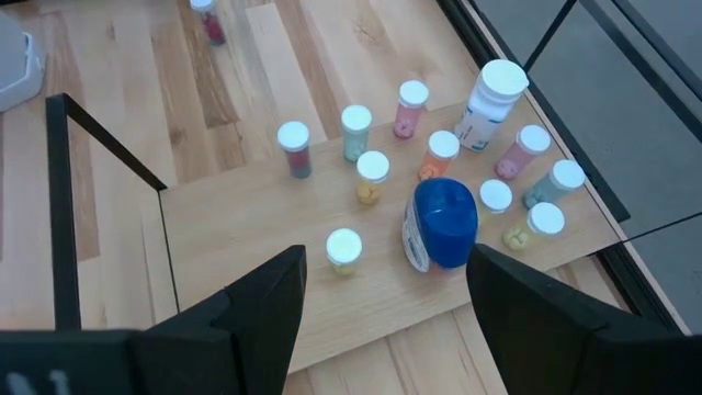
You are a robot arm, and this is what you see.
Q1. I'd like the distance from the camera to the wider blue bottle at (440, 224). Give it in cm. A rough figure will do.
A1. 24cm

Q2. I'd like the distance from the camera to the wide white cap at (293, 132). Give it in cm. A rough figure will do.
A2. 30cm

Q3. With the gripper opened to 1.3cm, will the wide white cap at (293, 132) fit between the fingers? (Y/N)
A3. N

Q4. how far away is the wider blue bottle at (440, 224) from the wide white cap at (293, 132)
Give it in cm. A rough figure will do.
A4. 15cm

